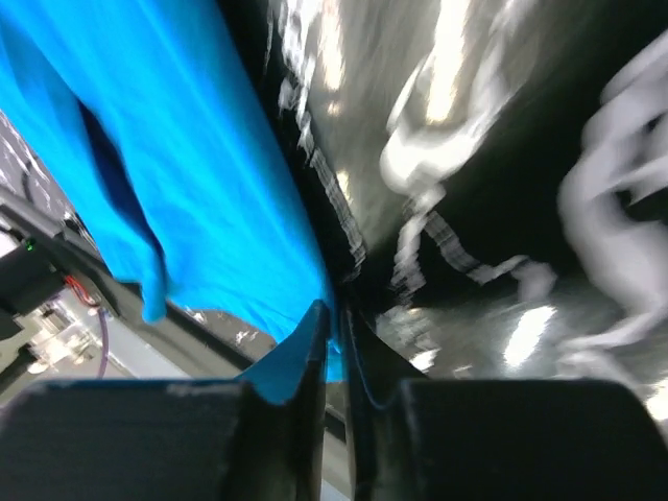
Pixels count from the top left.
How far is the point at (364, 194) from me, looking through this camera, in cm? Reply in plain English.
In this image, the depth of the point at (364, 194) is roughly 10.9 cm.
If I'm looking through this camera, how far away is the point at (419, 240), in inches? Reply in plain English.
Relative to the camera, the point at (419, 240) sits at a depth of 4.2 in.
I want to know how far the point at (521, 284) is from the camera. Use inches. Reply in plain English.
Along the camera's viewing axis, the point at (521, 284) is 3.8 in out.
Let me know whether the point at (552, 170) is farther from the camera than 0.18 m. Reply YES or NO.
NO
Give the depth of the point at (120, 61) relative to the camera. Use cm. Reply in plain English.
Seen from the camera, the point at (120, 61) lies at a depth of 12.4 cm.
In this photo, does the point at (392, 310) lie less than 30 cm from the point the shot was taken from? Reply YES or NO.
YES
